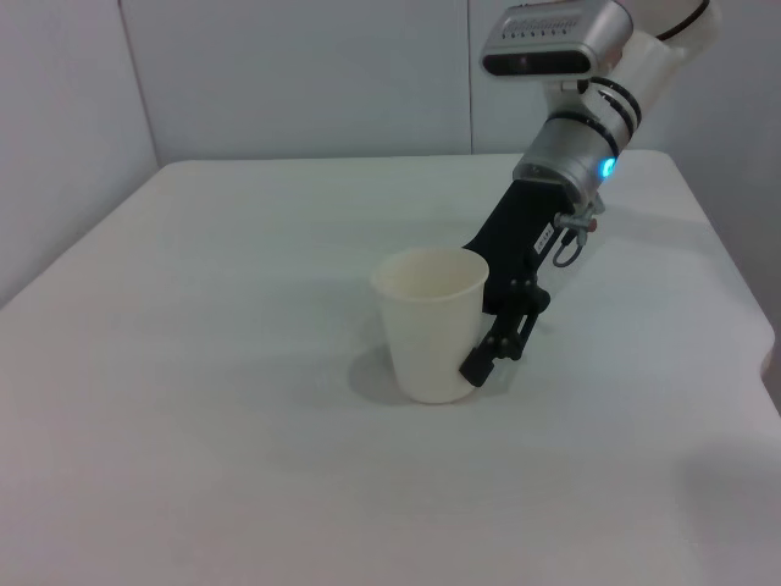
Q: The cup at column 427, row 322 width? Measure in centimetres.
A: 5.9 centimetres
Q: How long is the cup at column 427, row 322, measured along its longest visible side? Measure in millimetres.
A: 98 millimetres
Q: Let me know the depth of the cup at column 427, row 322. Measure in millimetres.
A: 429 millimetres
